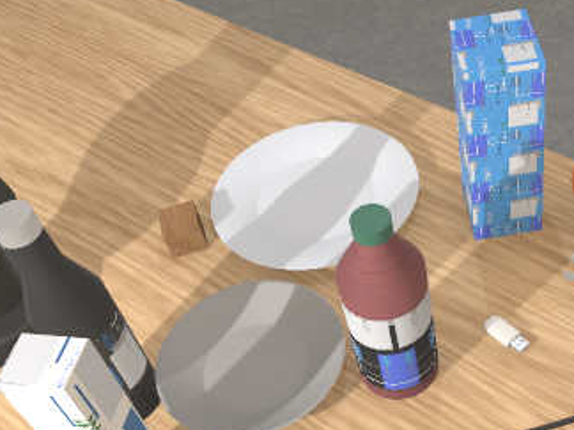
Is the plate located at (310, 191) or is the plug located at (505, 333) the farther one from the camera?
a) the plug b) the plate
b
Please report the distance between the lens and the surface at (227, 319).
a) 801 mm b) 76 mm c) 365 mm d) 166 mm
a
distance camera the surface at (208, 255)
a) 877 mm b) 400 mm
a
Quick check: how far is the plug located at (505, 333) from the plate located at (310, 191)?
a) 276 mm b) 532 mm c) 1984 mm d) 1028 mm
a
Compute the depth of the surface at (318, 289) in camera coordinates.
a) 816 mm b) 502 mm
a
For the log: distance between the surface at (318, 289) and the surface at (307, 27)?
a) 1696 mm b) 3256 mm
a
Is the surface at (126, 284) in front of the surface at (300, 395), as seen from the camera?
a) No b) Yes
a
